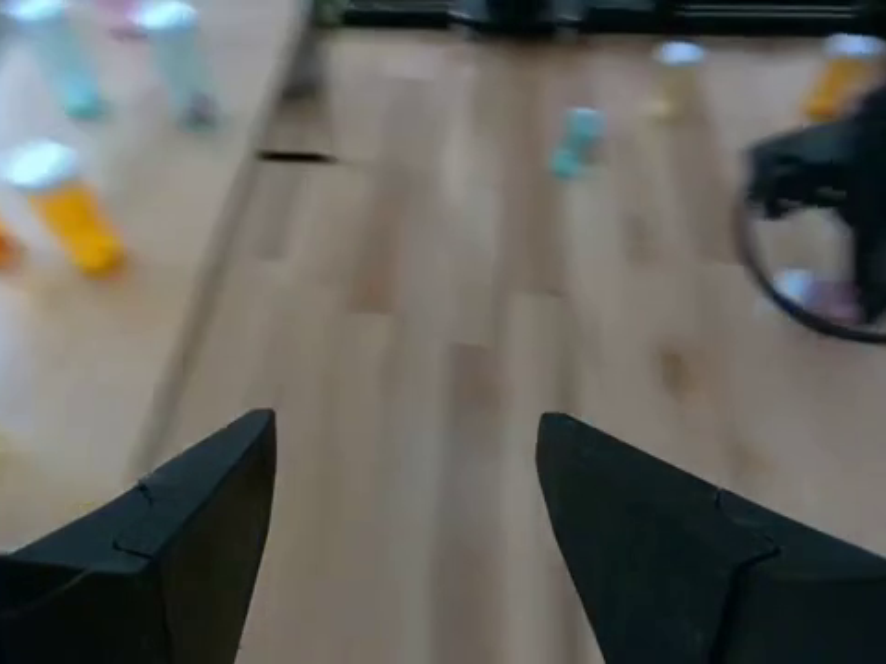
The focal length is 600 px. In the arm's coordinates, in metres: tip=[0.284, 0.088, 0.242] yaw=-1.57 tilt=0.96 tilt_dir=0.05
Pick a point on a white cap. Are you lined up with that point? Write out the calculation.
White cap: pixel (41, 165)
Spot straight below the gripper: (421, 646)
Offset right in the picture ~ -0.142 m
Offset up in the picture ~ 0.145 m
Picture right, in the arm's axes = (cos(yaw), sin(yaw)) = (cos(-1.57), sin(-1.57)) = (0.001, -1.000)
Picture up, in the arm's axes = (-sin(yaw), cos(yaw)) = (1.000, 0.001)
Move = offset right * picture right + offset up * picture up = -0.142 * (0.001, -1.000) + 0.145 * (1.000, 0.001) = (0.145, 0.142) m
Target = tip + move = (0.284, 0.088) + (0.145, 0.142) = (0.429, 0.230) m
Length of the move = sqrt(0.145**2 + 0.142**2) = 0.203 m
Lined up (within 0.02 m)? 0.203 >= 0.02, so no
